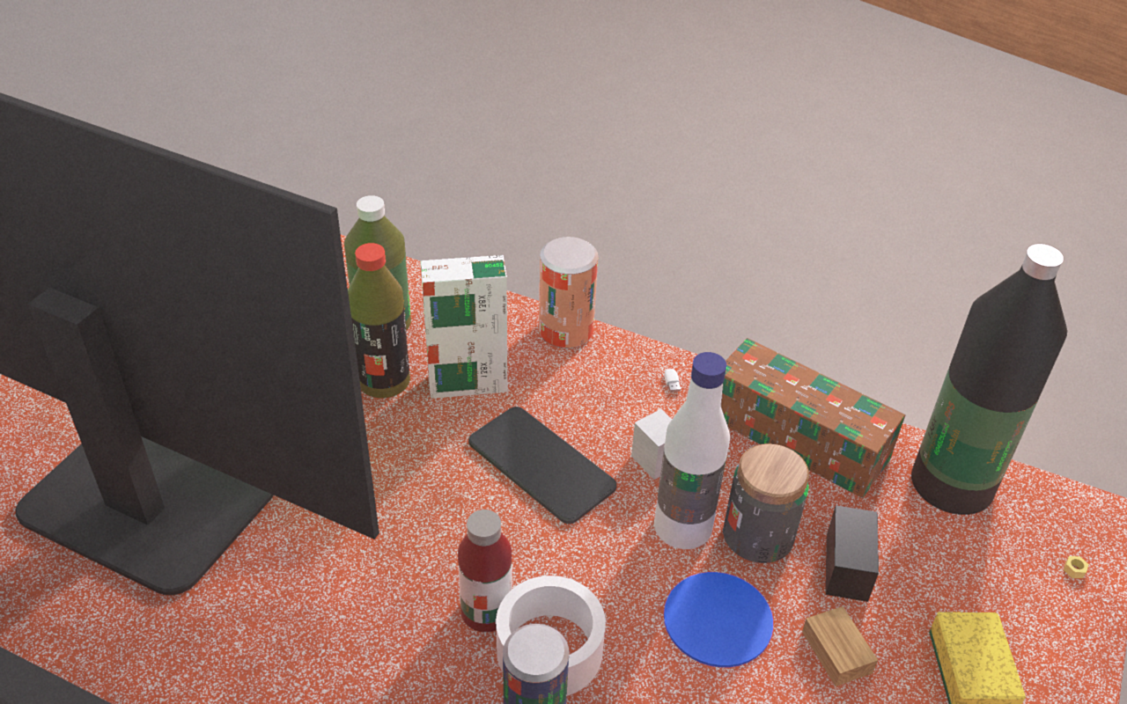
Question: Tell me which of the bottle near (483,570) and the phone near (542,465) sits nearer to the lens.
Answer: The closer one is the bottle.

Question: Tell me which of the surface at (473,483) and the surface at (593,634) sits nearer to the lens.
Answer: The closer one is the surface at (593,634).

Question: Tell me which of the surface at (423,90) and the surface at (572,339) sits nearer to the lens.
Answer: The closer one is the surface at (572,339).

